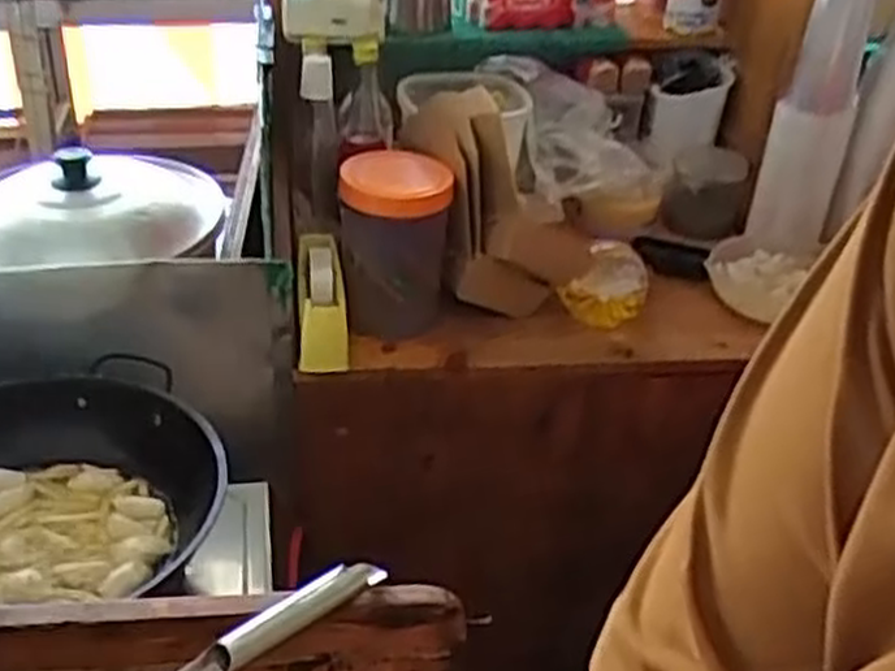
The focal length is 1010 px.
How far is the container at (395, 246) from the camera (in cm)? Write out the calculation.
Edge pixels: (393, 149), (393, 342)
Real size ~ 21.7 cm
Size in pixels = 342 - 149 = 193 px
Distance from the camera = focal length * real size / size in pixels = 1010 * 21.7 / 193 = 113.6 cm
